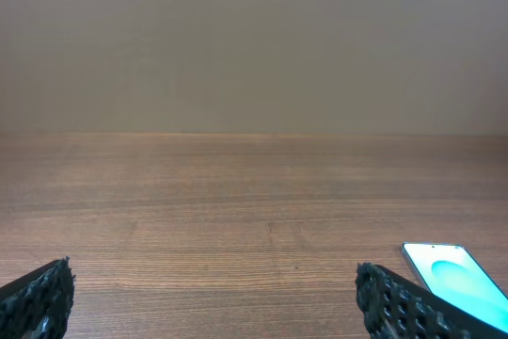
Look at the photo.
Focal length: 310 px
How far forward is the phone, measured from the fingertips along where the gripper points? 6.3in.
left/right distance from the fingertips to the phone Right: 9.3in.
